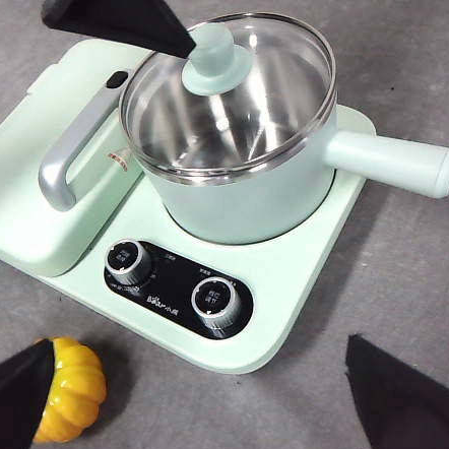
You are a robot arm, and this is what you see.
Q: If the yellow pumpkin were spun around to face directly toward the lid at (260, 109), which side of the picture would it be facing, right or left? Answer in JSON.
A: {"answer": "right"}
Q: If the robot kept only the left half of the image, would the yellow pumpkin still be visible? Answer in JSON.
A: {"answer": "yes"}
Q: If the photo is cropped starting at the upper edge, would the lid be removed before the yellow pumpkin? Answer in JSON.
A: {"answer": "yes"}
